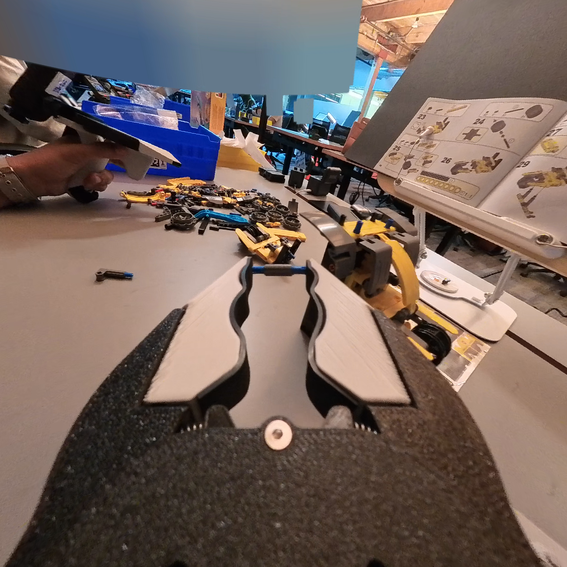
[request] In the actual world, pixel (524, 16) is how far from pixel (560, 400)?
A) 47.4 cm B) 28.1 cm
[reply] A
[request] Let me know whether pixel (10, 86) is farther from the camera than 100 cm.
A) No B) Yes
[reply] A
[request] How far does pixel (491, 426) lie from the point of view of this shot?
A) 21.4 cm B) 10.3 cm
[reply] A
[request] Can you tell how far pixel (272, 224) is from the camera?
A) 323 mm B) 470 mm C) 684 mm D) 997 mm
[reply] B
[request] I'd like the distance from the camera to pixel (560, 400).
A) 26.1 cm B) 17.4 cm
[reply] A
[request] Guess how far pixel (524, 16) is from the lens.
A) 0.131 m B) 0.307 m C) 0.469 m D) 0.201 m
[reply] B
